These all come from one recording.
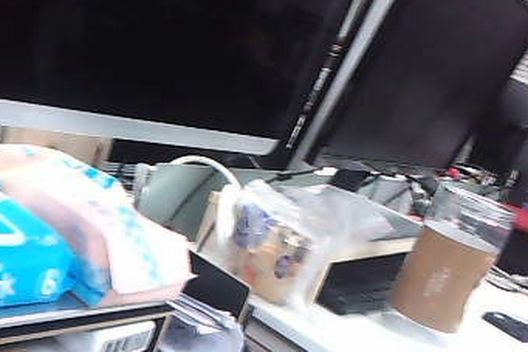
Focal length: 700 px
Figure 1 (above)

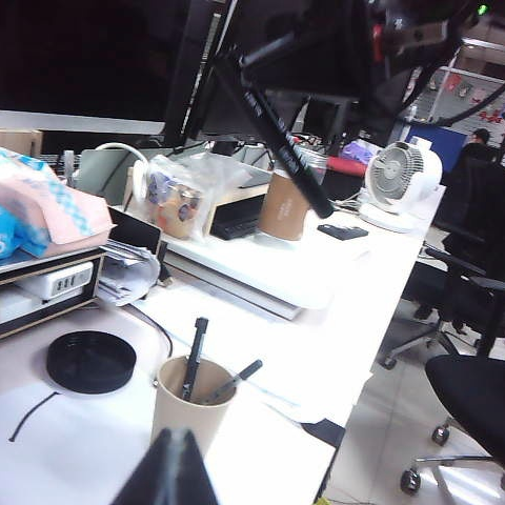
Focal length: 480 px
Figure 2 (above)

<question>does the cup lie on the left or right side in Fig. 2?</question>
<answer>left</answer>
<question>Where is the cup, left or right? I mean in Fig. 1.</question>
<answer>right</answer>
